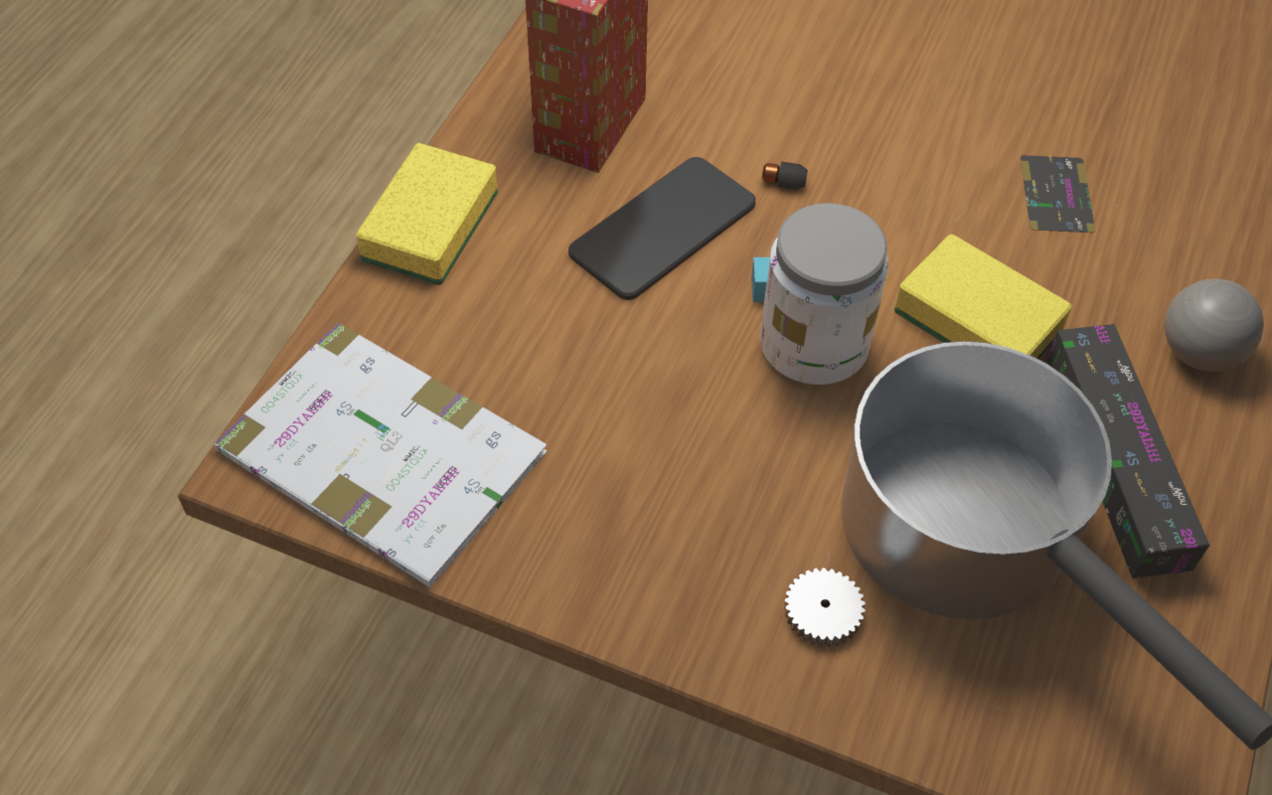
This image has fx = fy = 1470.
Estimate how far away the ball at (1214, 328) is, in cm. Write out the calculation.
Real size ≈ 6.8 cm
Endpoints: (1214, 279), (1214, 371)
Size in pixels = 371 − 279 = 92 px
Distance from the camera = focal length × real size ÷ size in pixels = 1470 × 6.8 ÷ 92 = 108.7 cm
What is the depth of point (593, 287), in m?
1.180
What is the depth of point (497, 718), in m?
1.718
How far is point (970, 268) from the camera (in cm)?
115.2
